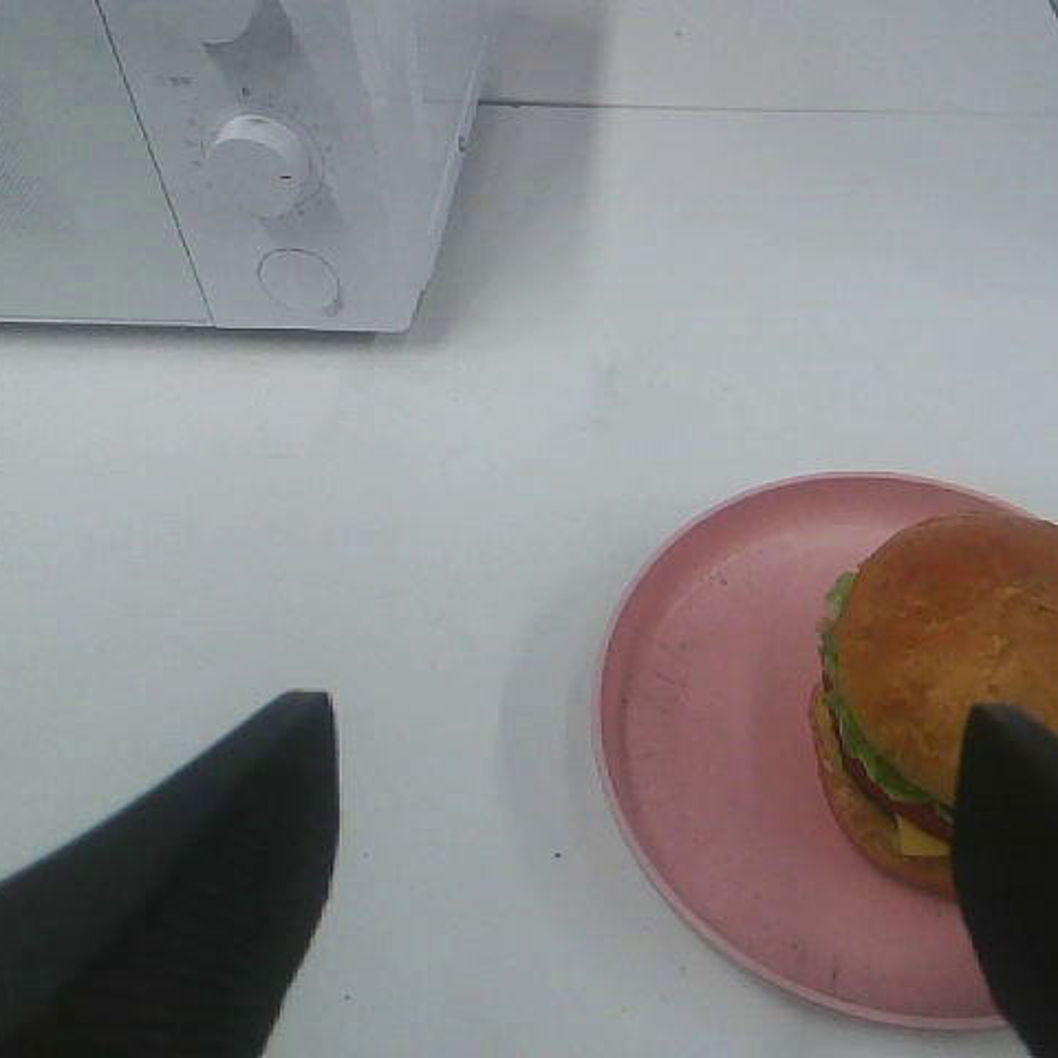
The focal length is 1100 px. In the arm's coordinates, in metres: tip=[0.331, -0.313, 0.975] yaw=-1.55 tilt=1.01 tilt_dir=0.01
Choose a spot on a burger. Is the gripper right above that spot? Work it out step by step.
Burger: pixel (1010, 629)
Going straight down, the gripper lands: below the picture
Offset right in the picture ~ 0.097 m
Offset up in the picture ~ 0.095 m
Picture right, in the arm's axes = (cos(yaw), sin(yaw)) = (cos(-1.55), sin(-1.55)) = (0.021, -1.000)
Picture up, in the arm's axes = (-sin(yaw), cos(yaw)) = (1.000, 0.021)
Move = offset right * picture right + offset up * picture up = 0.097 * (0.021, -1.000) + 0.095 * (1.000, 0.021) = (0.097, -0.095) m
New position = tip + move = (0.331, -0.313) + (0.097, -0.095) = (0.428, -0.408) m
Length of the move = sqrt(0.097**2 + (-0.095)**2) = 0.136 m
Lined up (within 0.02 m)? 0.136 >= 0.02, so no
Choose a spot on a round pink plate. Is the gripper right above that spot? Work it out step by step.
Round pink plate: pixel (704, 684)
Going straight down, the gripper lands: below the picture
Offset right in the picture ~ 0.027 m
Offset up in the picture ~ 0.137 m
Picture right, in the arm's axes = (cos(yaw), sin(yaw)) = (cos(-1.55), sin(-1.55)) = (0.021, -1.000)
Picture up, in the arm's axes = (-sin(yaw), cos(yaw)) = (1.000, 0.021)
Move = offset right * picture right + offset up * picture up = 0.027 * (0.021, -1.000) + 0.137 * (1.000, 0.021) = (0.138, -0.024) m
New position = tip + move = (0.331, -0.313) + (0.138, -0.024) = (0.469, -0.337) m
Length of the move = sqrt(0.138**2 + (-0.024)**2) = 0.140 m
Lined up (within 0.02 m)? 0.140 >= 0.02, so no
